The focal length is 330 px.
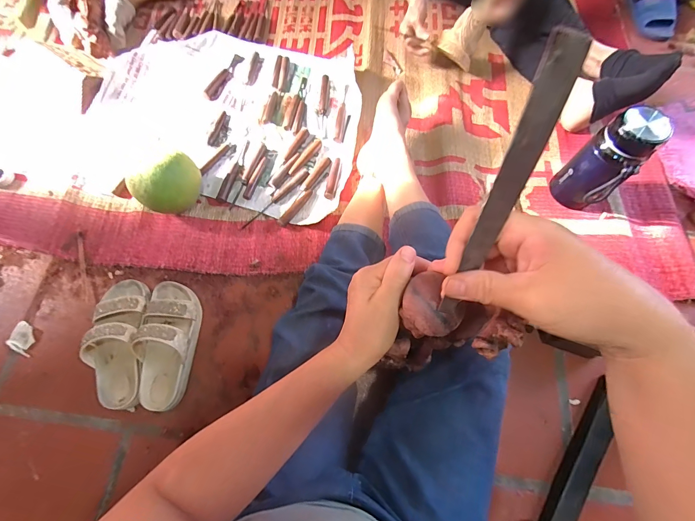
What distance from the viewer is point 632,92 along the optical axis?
0.695 m

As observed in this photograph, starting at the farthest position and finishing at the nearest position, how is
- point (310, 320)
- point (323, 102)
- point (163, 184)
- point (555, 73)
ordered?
point (323, 102) > point (163, 184) > point (310, 320) > point (555, 73)

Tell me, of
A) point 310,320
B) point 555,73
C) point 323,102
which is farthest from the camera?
point 323,102

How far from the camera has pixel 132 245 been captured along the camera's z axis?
28.23 inches

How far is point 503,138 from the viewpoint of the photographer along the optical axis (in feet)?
2.624

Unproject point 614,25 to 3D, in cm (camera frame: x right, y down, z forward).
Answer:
(74.2, -65.5, 93.2)

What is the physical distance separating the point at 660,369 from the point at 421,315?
0.135 m

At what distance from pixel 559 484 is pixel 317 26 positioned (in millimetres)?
1179

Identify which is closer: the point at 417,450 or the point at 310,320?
the point at 417,450

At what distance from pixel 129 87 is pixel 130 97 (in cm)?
2.7

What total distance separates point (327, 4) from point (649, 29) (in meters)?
0.883

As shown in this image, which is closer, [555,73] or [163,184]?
[555,73]

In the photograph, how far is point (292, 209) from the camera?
2.427ft

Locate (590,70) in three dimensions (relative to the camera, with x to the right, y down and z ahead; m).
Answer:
(0.583, -0.457, 0.805)

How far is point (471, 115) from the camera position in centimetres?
83.2

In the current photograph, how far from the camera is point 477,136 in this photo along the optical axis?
2.656ft

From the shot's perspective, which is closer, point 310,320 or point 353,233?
point 310,320

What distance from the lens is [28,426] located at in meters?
0.603

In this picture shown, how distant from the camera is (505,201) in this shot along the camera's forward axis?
0.202m

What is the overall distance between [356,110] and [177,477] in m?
0.787

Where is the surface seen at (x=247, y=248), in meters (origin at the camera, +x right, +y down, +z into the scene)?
(-0.212, -0.025, 0.710)

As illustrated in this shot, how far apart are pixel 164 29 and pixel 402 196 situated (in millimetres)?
833

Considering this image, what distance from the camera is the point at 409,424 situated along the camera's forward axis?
1.375 ft
